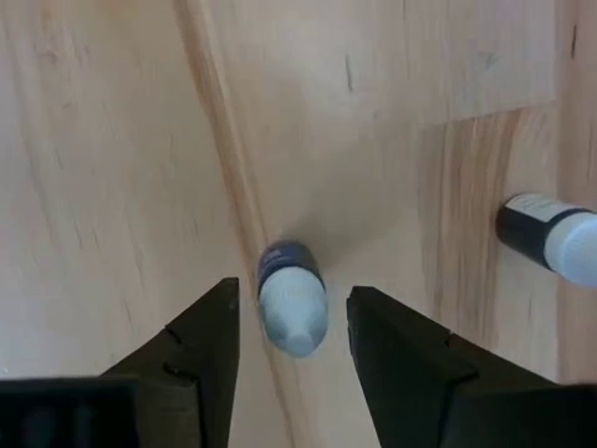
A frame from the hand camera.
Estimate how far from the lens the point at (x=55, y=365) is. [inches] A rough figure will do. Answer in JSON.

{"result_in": 5}

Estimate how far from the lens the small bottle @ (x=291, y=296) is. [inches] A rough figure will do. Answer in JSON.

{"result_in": 4}

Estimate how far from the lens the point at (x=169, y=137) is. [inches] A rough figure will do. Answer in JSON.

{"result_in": 5}

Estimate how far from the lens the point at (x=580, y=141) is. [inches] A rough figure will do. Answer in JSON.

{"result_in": 5}

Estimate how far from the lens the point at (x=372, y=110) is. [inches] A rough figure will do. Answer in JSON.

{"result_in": 5}

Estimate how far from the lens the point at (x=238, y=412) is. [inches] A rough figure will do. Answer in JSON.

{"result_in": 6}

